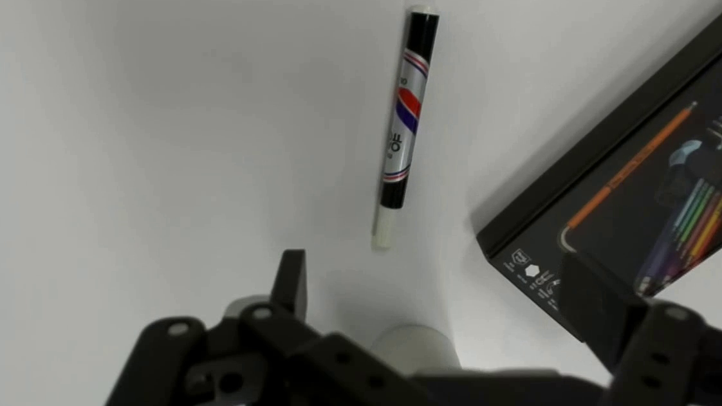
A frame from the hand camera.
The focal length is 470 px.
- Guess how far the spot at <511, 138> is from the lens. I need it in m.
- About 0.291 metres.
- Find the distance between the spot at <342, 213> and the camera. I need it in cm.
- About 31.3 centimetres.
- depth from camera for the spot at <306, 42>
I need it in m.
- About 0.275 metres.
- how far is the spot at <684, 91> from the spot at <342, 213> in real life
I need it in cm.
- About 20.0 centimetres.
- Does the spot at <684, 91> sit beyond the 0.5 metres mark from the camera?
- No.
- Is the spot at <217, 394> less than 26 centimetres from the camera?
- Yes.
